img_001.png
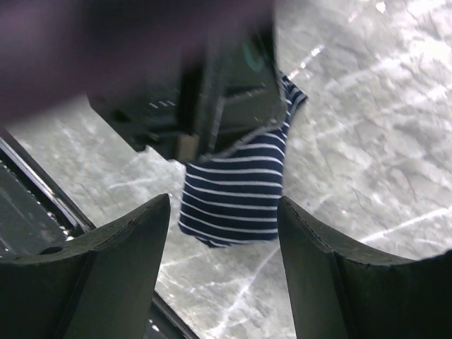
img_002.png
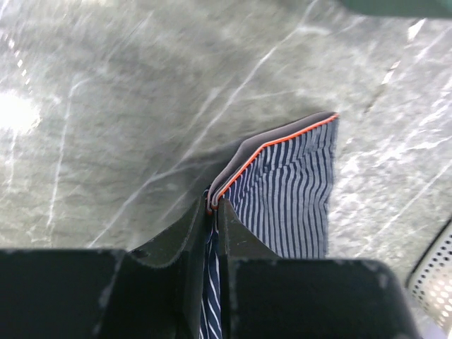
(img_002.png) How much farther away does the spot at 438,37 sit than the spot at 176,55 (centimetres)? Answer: approx. 8.5 cm
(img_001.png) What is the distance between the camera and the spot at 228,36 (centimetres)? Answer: approx. 8.3 cm
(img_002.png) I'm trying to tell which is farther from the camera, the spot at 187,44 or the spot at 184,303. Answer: the spot at 187,44
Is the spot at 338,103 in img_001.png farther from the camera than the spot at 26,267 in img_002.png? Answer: yes
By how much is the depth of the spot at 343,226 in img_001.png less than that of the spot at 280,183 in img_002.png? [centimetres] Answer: 4.8 cm
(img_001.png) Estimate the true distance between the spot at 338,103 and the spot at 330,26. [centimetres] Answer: approx. 5.1 cm
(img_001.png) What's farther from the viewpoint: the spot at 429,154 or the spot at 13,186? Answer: the spot at 13,186
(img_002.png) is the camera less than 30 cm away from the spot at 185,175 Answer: yes
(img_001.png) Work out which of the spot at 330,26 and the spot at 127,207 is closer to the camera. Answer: the spot at 330,26
